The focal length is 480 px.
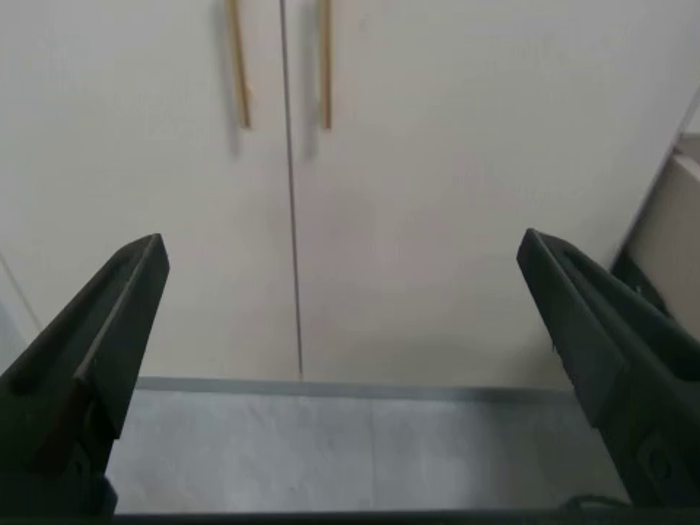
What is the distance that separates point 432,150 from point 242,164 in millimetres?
209

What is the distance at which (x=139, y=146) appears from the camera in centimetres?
51.0

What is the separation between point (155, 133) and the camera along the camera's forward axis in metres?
0.501

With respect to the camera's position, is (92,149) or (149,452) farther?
(149,452)

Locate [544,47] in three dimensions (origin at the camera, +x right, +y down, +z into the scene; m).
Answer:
(0.181, -0.201, 0.461)

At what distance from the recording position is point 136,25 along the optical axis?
43.3cm

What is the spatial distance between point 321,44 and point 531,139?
0.803 ft

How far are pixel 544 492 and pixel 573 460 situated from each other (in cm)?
8.4

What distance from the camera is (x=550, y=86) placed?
0.485 meters

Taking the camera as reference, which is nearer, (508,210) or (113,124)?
(113,124)

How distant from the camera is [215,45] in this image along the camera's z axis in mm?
448

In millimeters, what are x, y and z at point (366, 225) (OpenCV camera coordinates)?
(19, -45, 584)

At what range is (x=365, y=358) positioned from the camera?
0.743 metres

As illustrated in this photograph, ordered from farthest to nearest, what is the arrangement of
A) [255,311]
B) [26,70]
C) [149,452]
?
[149,452]
[255,311]
[26,70]

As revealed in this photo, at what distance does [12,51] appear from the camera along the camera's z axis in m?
0.444

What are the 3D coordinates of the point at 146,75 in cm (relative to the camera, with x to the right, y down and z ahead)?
(-20.4, -18.8, 46.2)

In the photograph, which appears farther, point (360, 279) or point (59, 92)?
point (360, 279)

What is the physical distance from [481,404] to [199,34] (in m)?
0.754

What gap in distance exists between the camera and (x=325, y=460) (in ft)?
2.588

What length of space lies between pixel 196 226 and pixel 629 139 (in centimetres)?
49.4

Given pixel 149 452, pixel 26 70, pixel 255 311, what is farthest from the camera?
pixel 149 452

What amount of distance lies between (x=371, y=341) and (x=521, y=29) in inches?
17.53

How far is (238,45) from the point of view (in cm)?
41.6
